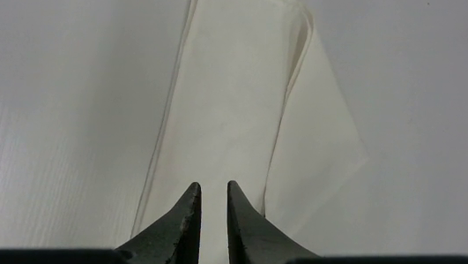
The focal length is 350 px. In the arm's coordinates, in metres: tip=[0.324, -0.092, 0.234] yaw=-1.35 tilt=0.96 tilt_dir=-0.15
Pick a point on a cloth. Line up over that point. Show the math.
Cloth: at (257, 116)
Where the gripper would land: (109, 154)
Error right in the image ≈ 0.179 m
Error up in the image ≈ 0.043 m
Image right, in the arm's axes = (cos(yaw), sin(yaw)) = (cos(-1.35), sin(-1.35)) = (0.219, -0.976)
Image up, in the arm's axes = (-sin(yaw), cos(yaw)) = (0.976, 0.219)
Move = error right · image right + error up · image up = 0.179 · (0.219, -0.976) + 0.043 · (0.976, 0.219) = (0.081, -0.165) m
Target = tip + move = (0.324, -0.092) + (0.081, -0.165) = (0.405, -0.257) m
Distance to move = √(0.081² + (-0.165)²) = 0.184 m
Lined up before moving (within 0.02 m)? 0.184 ≥ 0.02, so no
